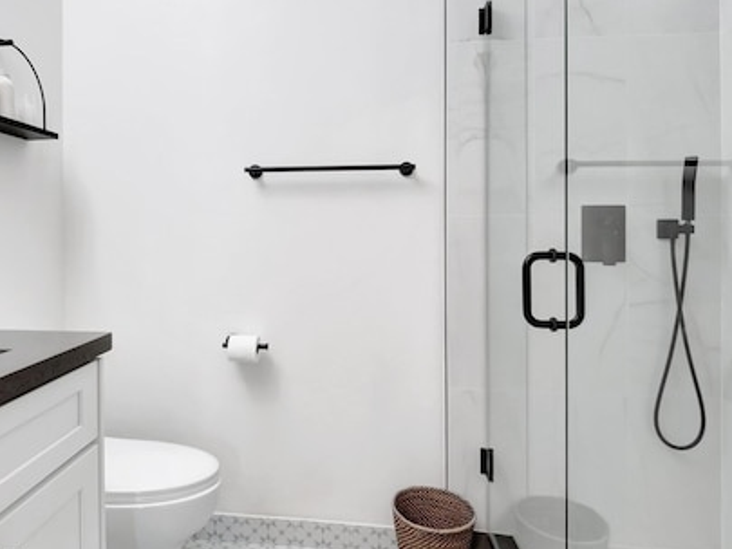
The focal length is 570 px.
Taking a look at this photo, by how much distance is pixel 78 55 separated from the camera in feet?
6.14

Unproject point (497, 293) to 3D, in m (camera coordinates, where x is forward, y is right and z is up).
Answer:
(1.73, 0.38, -0.05)

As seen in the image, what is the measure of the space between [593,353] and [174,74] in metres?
1.54

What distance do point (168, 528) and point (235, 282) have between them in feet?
2.57

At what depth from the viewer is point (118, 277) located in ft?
6.30

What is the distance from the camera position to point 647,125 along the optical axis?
98 centimetres

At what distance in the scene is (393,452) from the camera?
1938 millimetres

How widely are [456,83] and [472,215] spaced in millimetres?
418

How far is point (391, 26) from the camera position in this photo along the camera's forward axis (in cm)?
184

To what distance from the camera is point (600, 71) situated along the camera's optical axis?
3.48 ft

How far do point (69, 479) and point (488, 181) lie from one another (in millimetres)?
1350

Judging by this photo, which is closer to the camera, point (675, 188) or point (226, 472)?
point (675, 188)

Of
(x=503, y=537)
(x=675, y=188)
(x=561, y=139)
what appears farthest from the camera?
(x=503, y=537)

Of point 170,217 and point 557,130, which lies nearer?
point 557,130

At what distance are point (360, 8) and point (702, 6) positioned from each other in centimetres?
116

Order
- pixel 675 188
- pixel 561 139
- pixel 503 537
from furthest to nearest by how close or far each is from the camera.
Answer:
1. pixel 503 537
2. pixel 561 139
3. pixel 675 188

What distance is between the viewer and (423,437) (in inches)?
76.2

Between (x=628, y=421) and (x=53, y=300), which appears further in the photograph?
(x=53, y=300)

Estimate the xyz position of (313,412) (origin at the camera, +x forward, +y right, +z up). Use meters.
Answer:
(1.93, -0.18, -0.46)

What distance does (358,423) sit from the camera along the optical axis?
193 cm

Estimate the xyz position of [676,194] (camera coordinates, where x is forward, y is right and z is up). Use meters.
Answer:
(0.95, 0.48, 0.13)

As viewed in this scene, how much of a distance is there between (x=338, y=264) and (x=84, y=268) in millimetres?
903

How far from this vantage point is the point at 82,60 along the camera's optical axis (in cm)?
187
